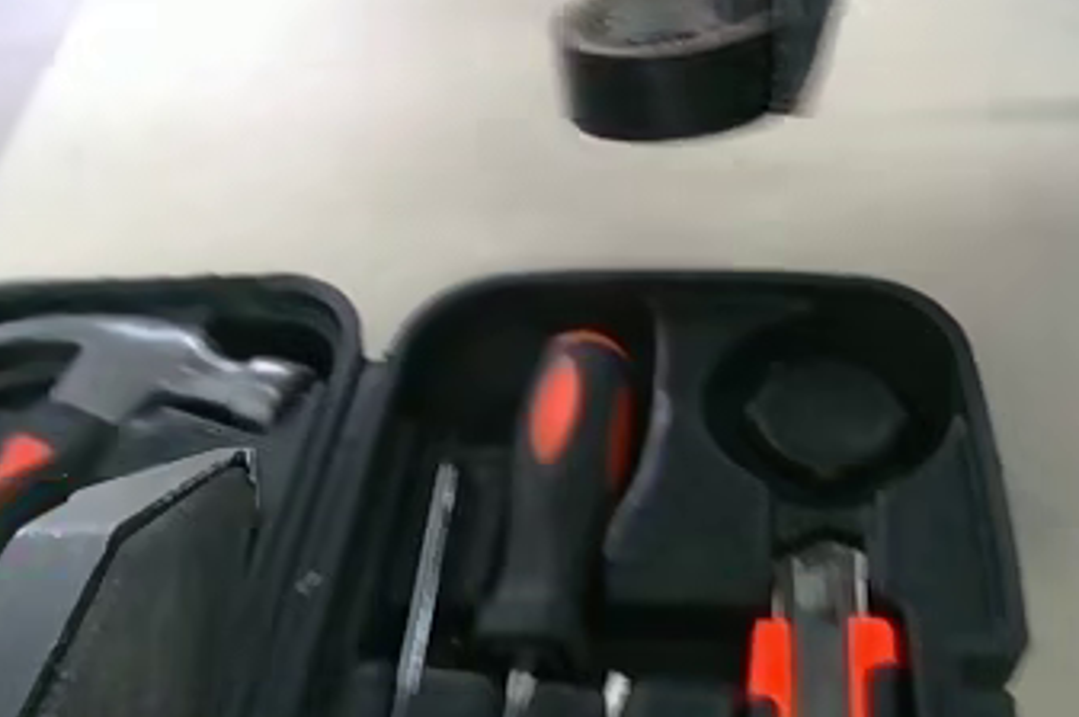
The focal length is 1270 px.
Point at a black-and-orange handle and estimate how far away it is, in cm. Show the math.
Location: (574, 440)
Edges: (509, 484), (612, 507)
Size in the image = √((612 − 509)² + (507 − 484)²) = 106 px
True size ≈ 2.3 cm
Distance from the camera = focal length × true size / size in the image = 1270 × 2.3 / 106 = 27.6 cm
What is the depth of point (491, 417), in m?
0.309
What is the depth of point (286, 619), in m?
0.260
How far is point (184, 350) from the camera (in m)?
0.328
